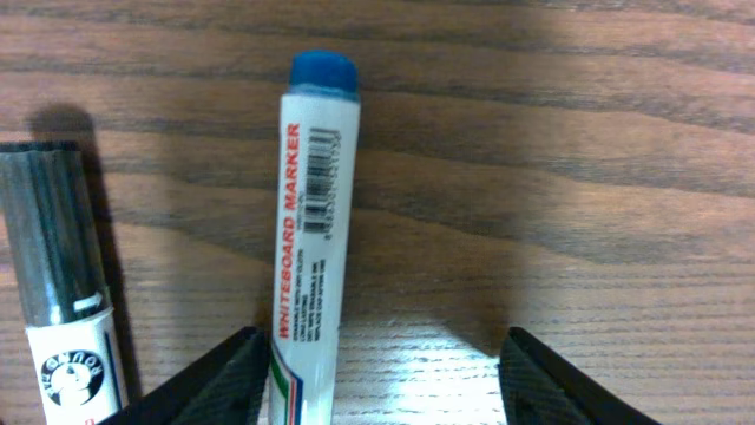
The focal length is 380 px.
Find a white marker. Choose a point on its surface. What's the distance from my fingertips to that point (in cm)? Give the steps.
Where the fingertips would meet: at (376, 349), depth ~ 9.5 cm
White marker: at (321, 99), depth ~ 7.2 cm
Ahead = object depth - fingertip depth = 7.2 - 9.5 = -2.3 cm
Right of the fingertips ~ -1.0 cm
Down from the fingertips ~ -5.5 cm
Straight-line distance = sqrt(ahead**2 + right**2 + down**2) = sqrt((-2.3)**2 + (-1.0)**2 + (-5.5)**2) = 6.0 cm
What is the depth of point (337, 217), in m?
0.078
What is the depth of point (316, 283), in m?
0.079
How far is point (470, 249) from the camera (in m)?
0.094
